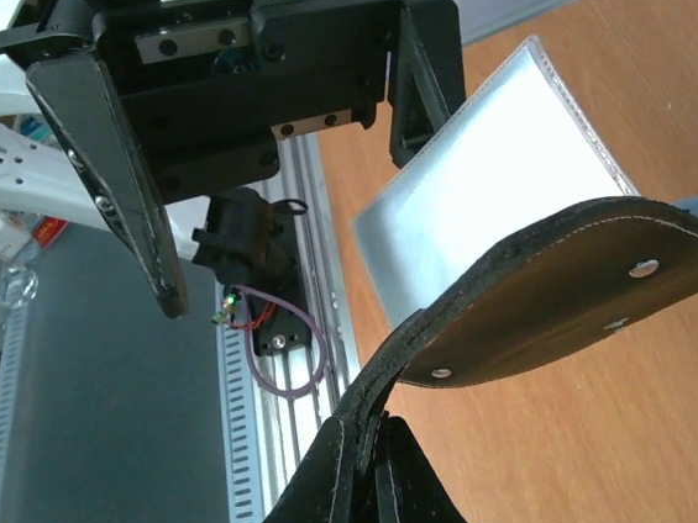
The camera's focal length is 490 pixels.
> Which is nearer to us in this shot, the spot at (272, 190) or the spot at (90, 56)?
the spot at (90, 56)
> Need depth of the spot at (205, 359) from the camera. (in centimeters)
It's about 59 cm away.
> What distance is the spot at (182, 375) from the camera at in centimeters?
Depth: 59 cm.
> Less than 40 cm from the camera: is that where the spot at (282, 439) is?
no
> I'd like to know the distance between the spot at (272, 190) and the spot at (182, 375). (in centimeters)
It comes to 26 cm.
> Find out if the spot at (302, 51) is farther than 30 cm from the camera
no
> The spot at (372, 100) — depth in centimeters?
Approximately 21 cm.
